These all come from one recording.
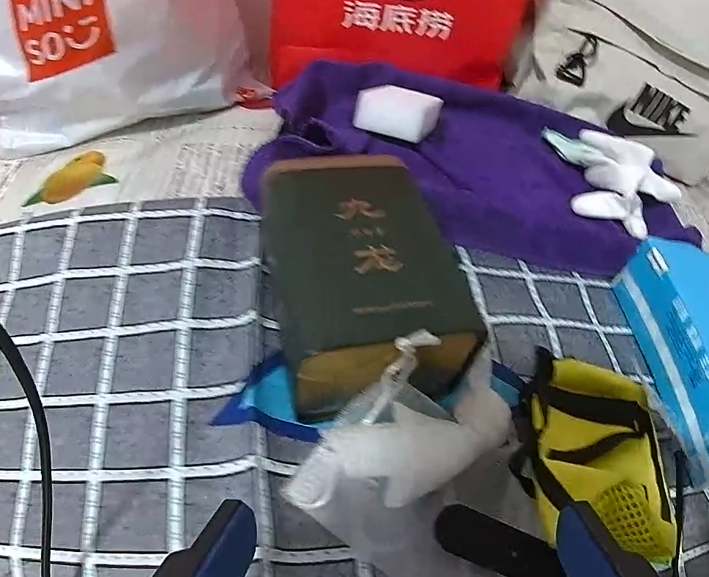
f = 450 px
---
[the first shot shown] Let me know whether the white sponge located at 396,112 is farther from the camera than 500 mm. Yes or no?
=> no
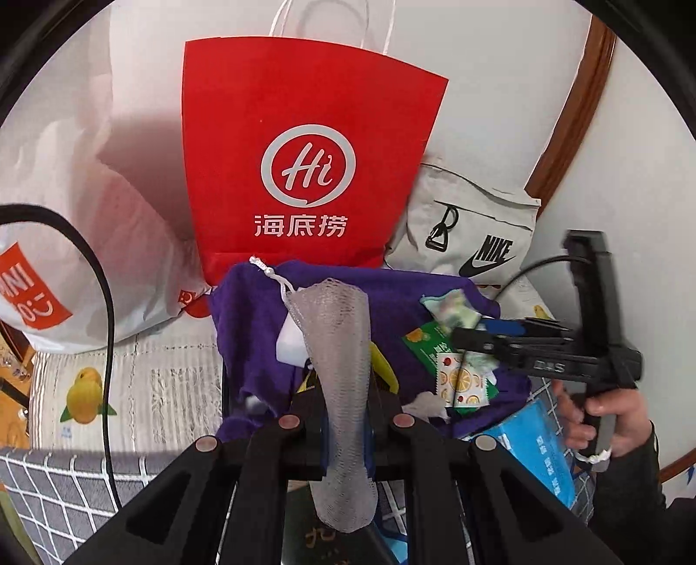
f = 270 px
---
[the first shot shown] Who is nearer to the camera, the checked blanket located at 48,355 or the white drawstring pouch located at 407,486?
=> the white drawstring pouch
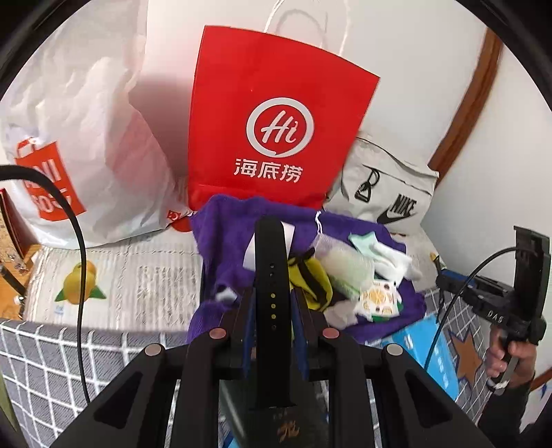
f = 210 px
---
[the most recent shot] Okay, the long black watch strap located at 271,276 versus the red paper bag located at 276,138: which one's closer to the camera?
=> the long black watch strap
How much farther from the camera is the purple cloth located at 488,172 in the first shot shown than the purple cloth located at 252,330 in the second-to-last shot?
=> 88 mm
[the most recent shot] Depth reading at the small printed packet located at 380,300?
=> 272 mm
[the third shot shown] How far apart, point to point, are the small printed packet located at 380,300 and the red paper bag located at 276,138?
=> 266 mm
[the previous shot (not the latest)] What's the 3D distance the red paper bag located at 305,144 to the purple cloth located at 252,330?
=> 188 mm
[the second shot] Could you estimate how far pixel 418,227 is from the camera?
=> 334 mm
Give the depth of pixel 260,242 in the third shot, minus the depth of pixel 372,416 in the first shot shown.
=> -44 mm
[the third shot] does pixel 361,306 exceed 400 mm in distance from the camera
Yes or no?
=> no
